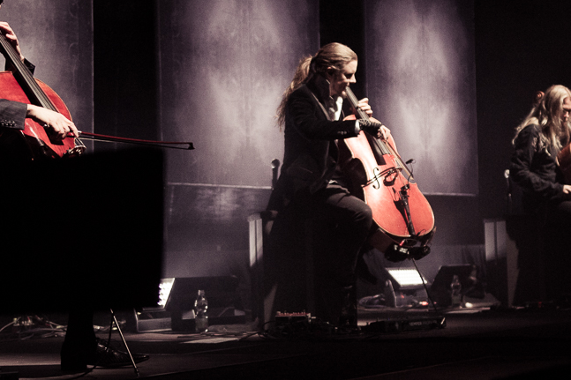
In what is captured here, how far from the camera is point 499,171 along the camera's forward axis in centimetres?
932

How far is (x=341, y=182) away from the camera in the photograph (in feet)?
16.3

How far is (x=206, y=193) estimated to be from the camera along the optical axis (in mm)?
6809

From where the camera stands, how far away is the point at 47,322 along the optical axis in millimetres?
6359

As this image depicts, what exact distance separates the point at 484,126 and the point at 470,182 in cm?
127

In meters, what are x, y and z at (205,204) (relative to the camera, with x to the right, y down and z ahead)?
(-0.54, 0.09, 6.85)

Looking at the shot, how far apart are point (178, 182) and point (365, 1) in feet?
7.23

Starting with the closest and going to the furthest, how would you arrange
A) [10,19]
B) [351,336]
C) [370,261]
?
[351,336], [10,19], [370,261]

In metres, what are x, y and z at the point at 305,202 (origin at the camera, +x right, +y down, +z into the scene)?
(0.10, 0.06, 4.93)

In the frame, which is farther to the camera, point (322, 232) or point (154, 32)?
point (154, 32)

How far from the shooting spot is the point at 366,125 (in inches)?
184

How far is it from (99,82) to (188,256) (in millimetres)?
1327

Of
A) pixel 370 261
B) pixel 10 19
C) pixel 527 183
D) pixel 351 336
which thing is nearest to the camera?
pixel 351 336

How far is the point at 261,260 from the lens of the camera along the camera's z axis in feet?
16.9

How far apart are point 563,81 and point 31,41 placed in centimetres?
546

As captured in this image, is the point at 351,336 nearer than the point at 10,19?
Yes

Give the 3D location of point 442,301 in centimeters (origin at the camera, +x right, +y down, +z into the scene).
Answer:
(115, 82, 734)

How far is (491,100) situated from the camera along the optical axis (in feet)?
30.9

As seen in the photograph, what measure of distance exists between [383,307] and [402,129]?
1377mm

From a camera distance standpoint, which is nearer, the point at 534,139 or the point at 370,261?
the point at 534,139

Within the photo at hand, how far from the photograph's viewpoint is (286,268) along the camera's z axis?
5.11 m

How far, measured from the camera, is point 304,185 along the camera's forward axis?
15.9ft

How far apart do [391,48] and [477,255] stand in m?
2.04
